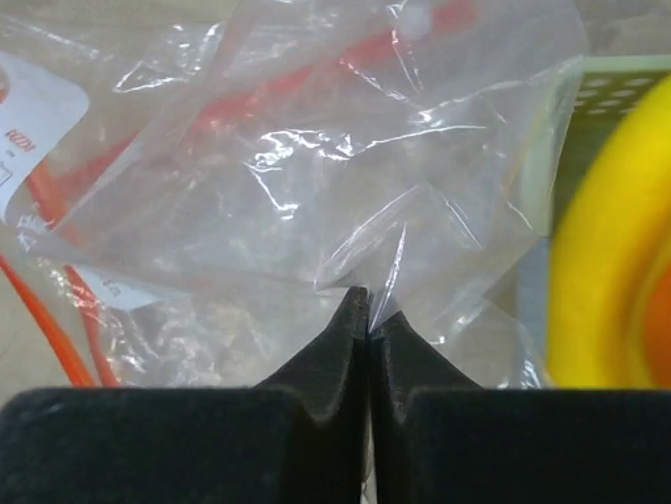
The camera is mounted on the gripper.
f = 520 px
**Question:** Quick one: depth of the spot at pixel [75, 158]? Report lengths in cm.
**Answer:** 29.4 cm, roughly.

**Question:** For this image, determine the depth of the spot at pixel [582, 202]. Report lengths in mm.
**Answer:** Around 189 mm.

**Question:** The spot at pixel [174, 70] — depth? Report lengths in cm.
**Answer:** 29.1 cm or so.

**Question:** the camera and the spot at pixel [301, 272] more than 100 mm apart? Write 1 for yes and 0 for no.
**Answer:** 1

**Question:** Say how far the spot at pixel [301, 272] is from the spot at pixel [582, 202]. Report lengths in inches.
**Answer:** About 5.4 in, straight-line.

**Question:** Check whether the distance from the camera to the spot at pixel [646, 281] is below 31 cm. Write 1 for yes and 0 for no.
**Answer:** 1

